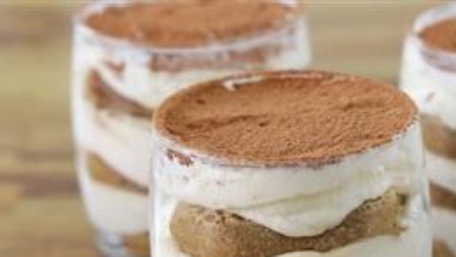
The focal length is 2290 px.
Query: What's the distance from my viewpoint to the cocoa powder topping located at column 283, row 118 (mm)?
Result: around 605 millimetres
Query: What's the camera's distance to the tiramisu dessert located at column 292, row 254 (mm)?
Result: around 576 millimetres
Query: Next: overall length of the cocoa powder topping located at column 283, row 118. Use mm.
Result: around 68 millimetres
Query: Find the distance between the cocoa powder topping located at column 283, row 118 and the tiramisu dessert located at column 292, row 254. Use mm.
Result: around 46 millimetres
